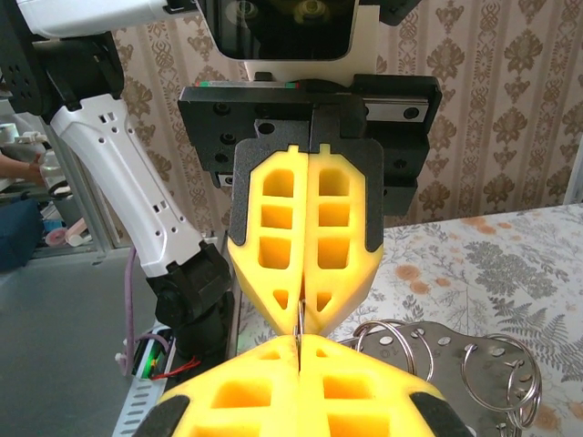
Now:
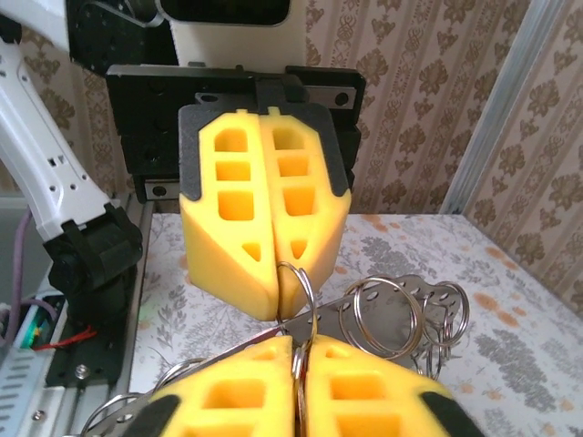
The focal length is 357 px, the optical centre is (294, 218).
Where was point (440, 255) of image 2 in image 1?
[570, 253]
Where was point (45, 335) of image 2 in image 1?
[160, 366]
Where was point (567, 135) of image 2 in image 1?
out of view
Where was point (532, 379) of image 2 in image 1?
out of view
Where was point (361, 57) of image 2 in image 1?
[431, 52]
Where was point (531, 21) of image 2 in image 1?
out of view
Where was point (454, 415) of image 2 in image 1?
on the gripper
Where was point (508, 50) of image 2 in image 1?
out of view
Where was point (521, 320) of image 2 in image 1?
out of view
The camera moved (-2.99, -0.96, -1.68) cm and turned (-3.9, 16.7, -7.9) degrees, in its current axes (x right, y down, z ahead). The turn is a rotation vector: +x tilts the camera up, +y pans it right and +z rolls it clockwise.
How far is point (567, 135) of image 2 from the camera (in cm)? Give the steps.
Match in image 1: out of view, so can't triangulate
Depth by eye ~ 66.7 cm
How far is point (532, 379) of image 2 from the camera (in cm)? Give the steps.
Match in image 1: out of view, so can't triangulate
Depth by eye ~ 47.8 cm
